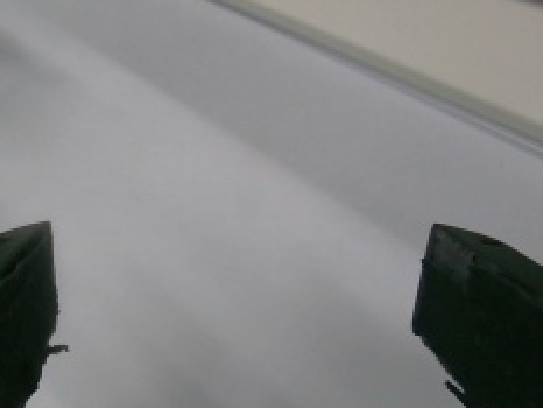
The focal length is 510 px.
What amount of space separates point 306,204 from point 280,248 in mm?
26

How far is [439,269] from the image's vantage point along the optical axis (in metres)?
0.097

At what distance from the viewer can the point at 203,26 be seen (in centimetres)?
31.1

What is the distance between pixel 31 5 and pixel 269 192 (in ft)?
0.754

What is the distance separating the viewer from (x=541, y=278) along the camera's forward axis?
3.28 inches

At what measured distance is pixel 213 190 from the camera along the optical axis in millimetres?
232

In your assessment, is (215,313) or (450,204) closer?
(215,313)

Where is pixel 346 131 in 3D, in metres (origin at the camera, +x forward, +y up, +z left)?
(0.255, 0.034, -0.034)

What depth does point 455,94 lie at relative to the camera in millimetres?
257

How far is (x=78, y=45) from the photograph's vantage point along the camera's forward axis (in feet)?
0.988

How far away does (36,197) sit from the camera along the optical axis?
227mm

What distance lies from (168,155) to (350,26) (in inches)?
4.80

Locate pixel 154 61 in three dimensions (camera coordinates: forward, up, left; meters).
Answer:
(0.291, 0.082, 0.068)

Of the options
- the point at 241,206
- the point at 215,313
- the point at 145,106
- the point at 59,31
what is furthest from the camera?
the point at 59,31

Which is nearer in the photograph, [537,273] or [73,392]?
[537,273]

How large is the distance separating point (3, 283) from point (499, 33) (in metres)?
0.277

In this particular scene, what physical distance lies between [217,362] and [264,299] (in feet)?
0.102

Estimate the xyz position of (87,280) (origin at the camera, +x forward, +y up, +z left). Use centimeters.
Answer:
(20.0, -3.2, 7.6)

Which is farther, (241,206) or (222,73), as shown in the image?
(222,73)

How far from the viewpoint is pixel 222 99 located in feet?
0.887

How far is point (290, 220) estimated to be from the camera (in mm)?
222

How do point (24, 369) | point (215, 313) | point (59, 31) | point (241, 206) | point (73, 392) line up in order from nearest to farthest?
point (24, 369) → point (73, 392) → point (215, 313) → point (241, 206) → point (59, 31)

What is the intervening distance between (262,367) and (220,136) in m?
0.119
